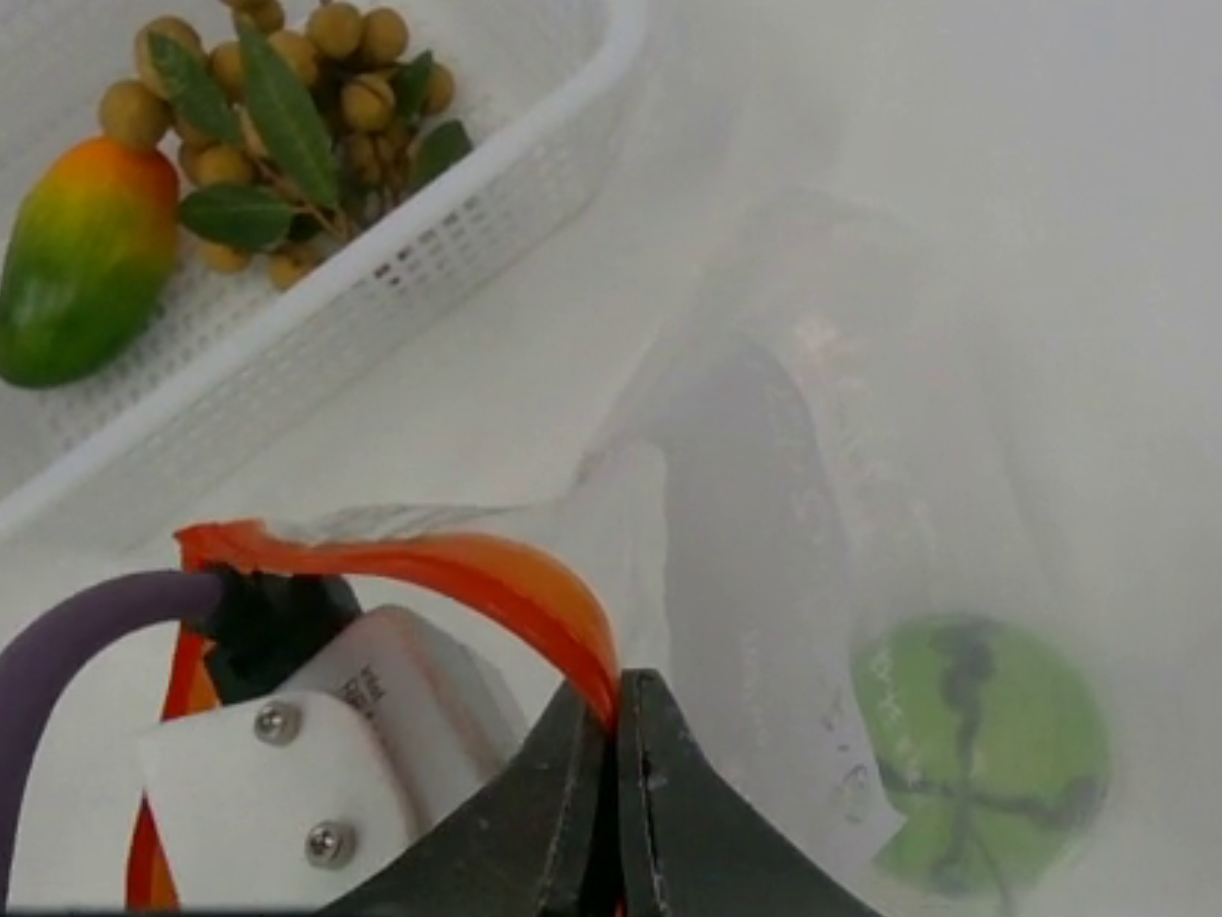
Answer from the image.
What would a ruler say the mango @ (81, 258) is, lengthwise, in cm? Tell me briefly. Maybe 10.7 cm.
